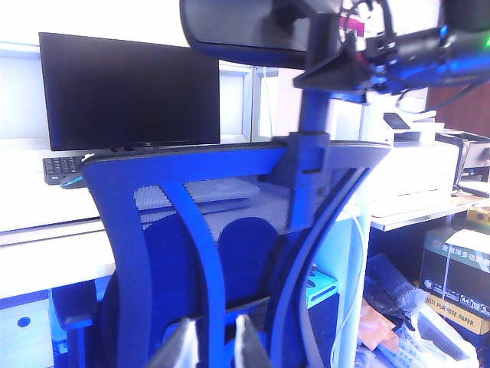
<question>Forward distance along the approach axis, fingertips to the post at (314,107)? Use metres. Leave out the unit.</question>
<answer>0.359</answer>
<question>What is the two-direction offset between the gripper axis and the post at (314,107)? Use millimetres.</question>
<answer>83 right, 46 down</answer>
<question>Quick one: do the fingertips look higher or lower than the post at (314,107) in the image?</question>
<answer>lower</answer>
